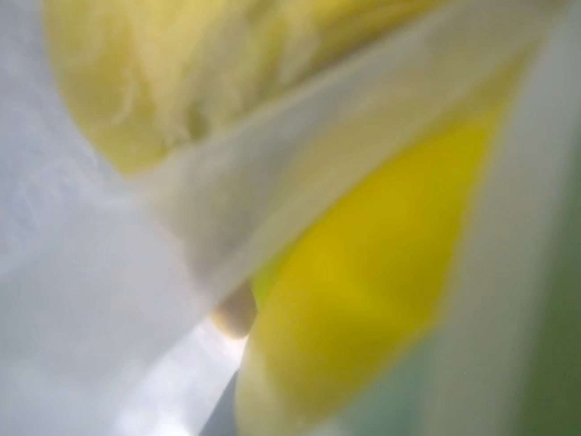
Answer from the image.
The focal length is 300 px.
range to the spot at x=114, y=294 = 16.9 centimeters.
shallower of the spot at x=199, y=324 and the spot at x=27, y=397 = The spot at x=199, y=324.
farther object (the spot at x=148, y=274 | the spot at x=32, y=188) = The spot at x=32, y=188.
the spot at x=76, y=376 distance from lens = 18.0 centimeters.
